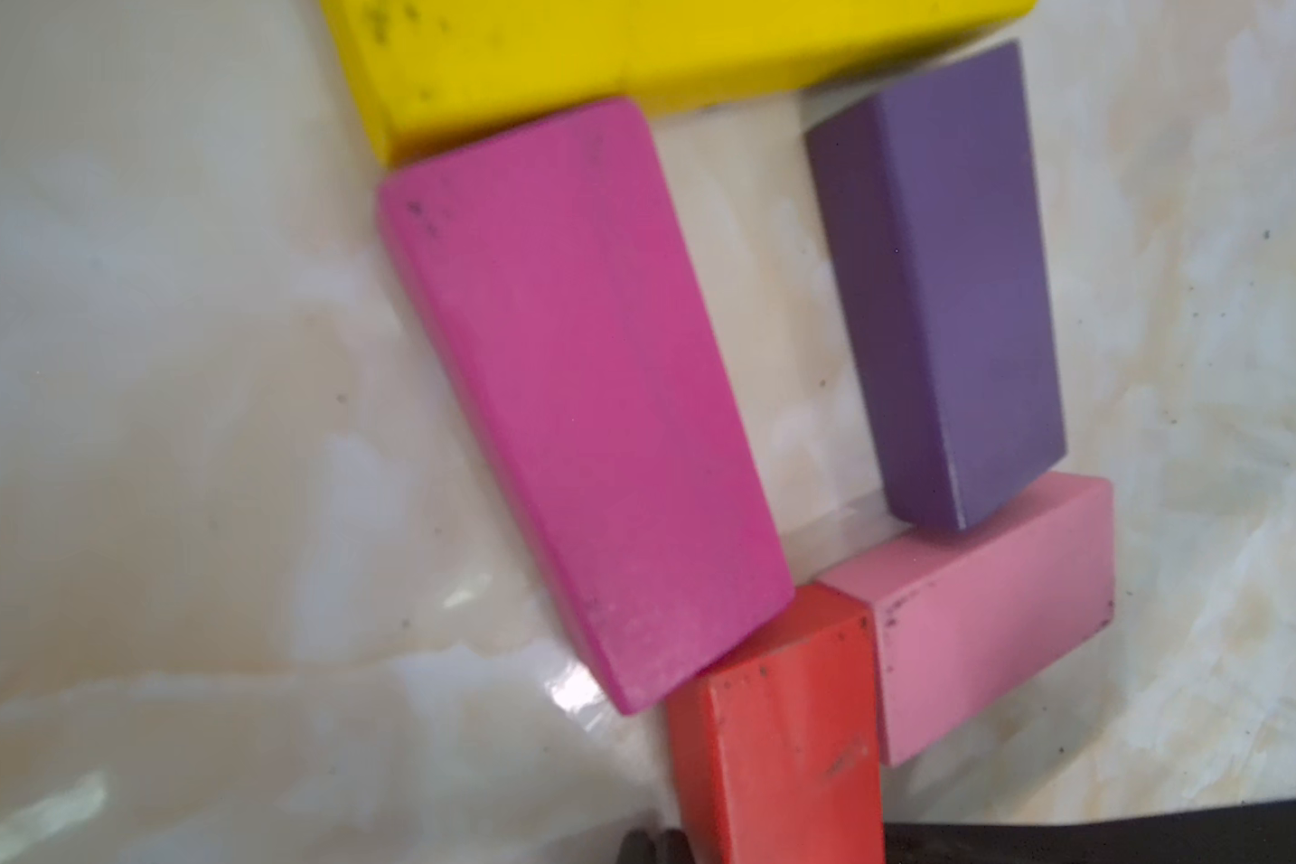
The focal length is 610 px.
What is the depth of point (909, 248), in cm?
8.2
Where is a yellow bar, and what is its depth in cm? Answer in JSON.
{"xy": [644, 51], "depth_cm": 6.1}
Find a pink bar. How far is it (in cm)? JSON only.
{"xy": [992, 624], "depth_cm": 10.2}
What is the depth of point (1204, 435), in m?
0.151
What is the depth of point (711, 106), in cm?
8.1
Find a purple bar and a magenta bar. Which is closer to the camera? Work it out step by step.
Purple bar: pixel (953, 286), depth ≈ 8.6 cm
Magenta bar: pixel (587, 408), depth ≈ 6.5 cm
Compare the depths: 6.5 < 8.6
Closer to the camera: magenta bar
